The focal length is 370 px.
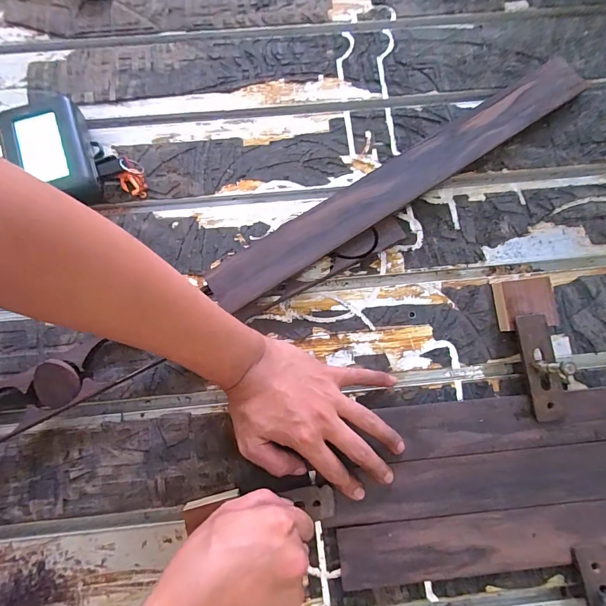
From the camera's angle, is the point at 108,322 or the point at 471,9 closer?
the point at 108,322

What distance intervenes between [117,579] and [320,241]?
35.6 cm

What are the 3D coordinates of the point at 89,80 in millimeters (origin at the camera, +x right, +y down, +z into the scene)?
(-236, -246, 411)

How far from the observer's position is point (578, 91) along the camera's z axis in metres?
0.419

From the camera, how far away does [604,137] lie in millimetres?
416

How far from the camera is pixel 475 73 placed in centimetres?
42.8

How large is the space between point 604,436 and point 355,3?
533 millimetres

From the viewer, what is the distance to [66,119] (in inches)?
14.68

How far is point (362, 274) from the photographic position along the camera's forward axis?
385 millimetres

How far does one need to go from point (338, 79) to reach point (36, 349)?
427 millimetres

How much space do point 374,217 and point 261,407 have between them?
0.211 m

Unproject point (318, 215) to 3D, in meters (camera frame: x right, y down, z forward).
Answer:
(0.015, -0.086, 0.367)

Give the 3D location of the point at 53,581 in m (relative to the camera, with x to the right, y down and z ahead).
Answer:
(-0.221, 0.246, 0.327)

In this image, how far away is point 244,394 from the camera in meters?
0.314

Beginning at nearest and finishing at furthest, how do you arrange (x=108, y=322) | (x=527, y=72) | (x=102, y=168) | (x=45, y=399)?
(x=108, y=322) < (x=45, y=399) < (x=102, y=168) < (x=527, y=72)

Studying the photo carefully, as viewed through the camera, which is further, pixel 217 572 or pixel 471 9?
pixel 471 9

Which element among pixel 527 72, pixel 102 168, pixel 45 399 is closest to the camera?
pixel 45 399

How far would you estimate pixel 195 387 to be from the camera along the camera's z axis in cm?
35.7

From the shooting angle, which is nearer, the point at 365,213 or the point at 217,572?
the point at 217,572

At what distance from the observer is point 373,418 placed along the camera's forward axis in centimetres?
32.2

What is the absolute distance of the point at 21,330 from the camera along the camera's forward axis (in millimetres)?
362

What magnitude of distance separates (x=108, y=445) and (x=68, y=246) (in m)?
0.234

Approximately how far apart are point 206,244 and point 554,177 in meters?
0.382
